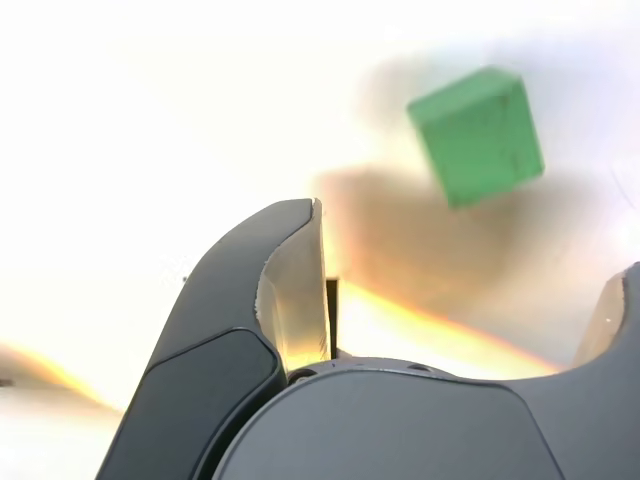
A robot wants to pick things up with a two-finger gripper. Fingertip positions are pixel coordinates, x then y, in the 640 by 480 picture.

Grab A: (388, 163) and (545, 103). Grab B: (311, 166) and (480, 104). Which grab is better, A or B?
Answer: A

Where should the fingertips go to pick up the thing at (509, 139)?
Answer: [[395, 158], [534, 99]]

